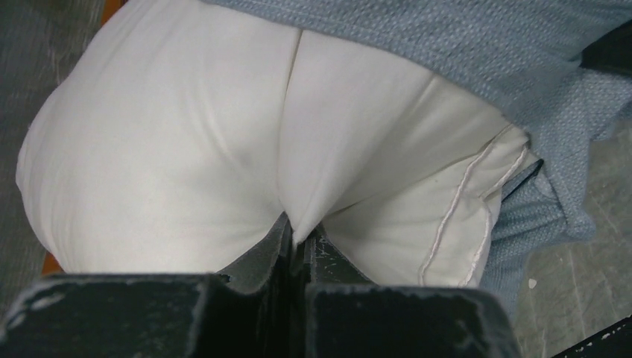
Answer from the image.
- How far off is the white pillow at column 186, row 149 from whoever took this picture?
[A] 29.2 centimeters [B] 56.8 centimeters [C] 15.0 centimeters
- C
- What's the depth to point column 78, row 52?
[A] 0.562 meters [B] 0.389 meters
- B
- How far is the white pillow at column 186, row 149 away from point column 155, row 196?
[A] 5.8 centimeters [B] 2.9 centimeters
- B
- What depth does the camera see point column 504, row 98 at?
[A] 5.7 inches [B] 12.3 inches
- A
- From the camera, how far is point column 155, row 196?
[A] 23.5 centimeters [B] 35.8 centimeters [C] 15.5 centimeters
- C
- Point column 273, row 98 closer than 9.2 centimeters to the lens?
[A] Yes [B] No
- B
